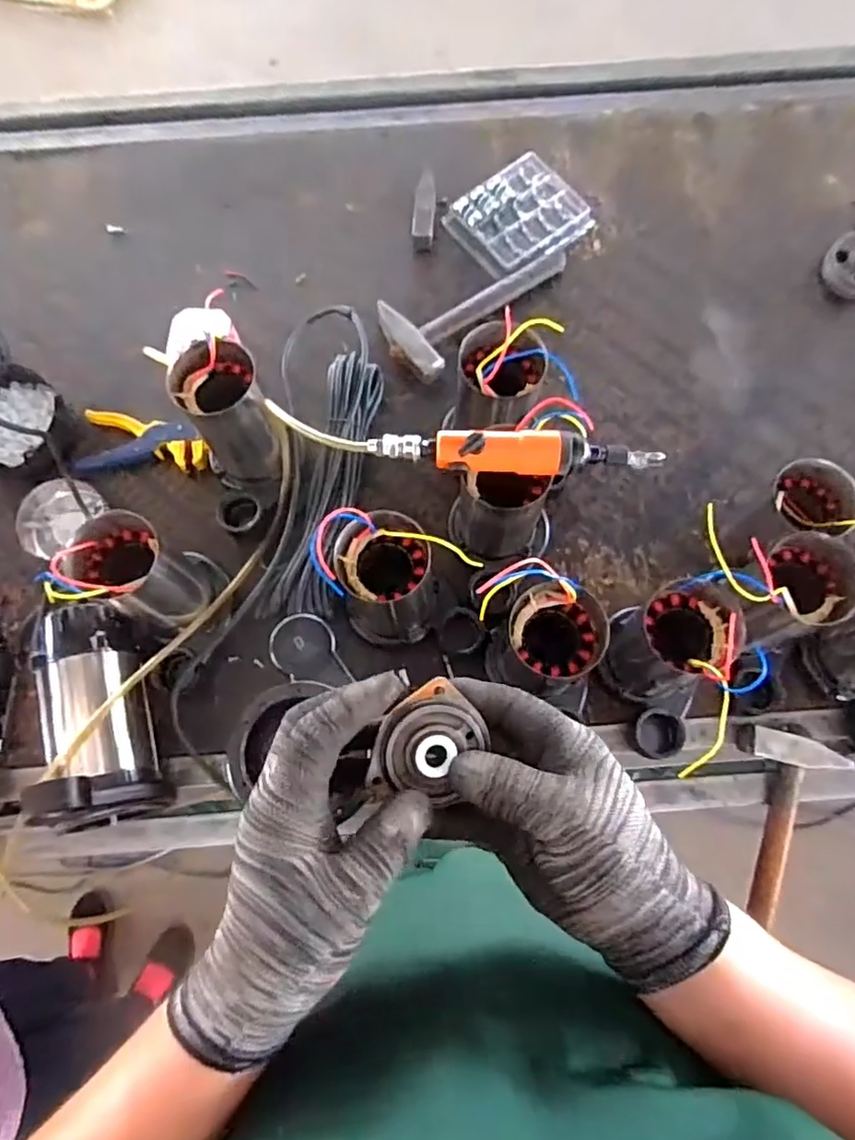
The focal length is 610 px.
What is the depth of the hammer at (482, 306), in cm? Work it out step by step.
Edge pixels: (378, 320), (565, 267)
Physical span parallel to the image plane: about 26.7 cm
Span in pixels = sqrt((565 - 378)^2 + (320 - 267)^2) = 194 px
Distance = focal length * physical span / span in pixels = 610 * 26.7 / 194 = 84.0 cm
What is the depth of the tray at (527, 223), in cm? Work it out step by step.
Edge pixels: (467, 252), (569, 184)
Physical span parallel to the image plane: about 17.6 cm
Span in pixels = sqrt((569 - 467)^2 + (252 - 184)^2) = 123 px
Distance = focal length * physical span / span in pixels = 610 * 17.6 / 123 = 87.3 cm
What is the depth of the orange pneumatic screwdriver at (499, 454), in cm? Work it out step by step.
Edge pixels: (372, 454), (665, 454)
Physical span parallel to the image plane: about 27.6 cm
Span in pixels = 665 - 372 = 293 px
Distance = focal length * physical span / span in pixels = 610 * 27.6 / 293 = 57.5 cm
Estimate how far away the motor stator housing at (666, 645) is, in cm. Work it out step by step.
Edge pixels: (607, 648), (743, 647)
Physical span parallel to the image plane: about 14.0 cm
Span in pixels = sqrt((743 - 607)^2 + (648 - 647)^2) = 136 px
Distance = focal length * physical span / span in pixels = 610 * 14.0 / 136 = 62.8 cm
